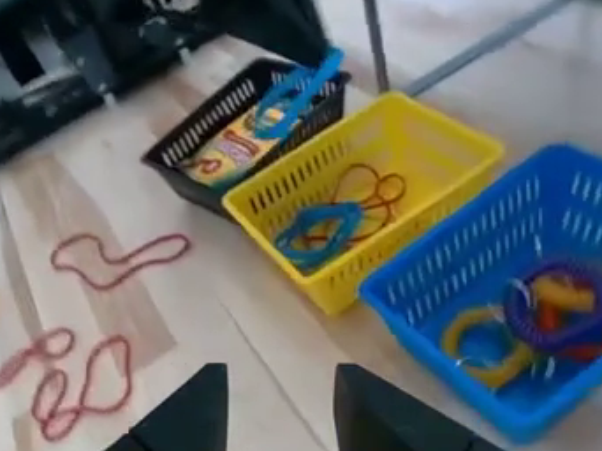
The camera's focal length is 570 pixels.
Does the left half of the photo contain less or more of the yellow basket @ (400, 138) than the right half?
less
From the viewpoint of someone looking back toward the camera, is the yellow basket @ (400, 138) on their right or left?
left
